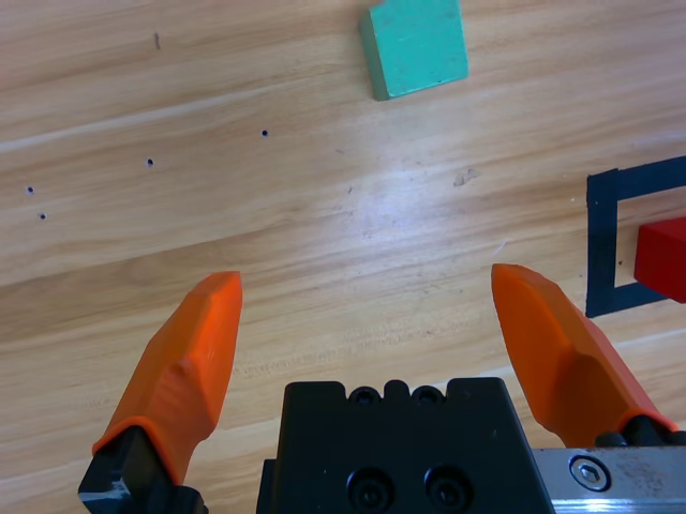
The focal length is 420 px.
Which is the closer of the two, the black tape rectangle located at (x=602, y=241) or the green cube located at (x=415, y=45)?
The green cube is closest.
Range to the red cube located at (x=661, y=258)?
That's 26.5 centimeters.
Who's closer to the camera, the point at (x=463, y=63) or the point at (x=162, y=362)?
It's the point at (x=162, y=362).
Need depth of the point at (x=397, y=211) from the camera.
It's 25.9 centimeters away.
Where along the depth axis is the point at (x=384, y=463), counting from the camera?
Somewhere near 6.5 centimeters.
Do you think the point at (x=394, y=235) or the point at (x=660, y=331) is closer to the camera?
Looks like the point at (x=394, y=235).
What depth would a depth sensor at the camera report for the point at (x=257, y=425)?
The point at (x=257, y=425) sits about 30.5 centimeters away.
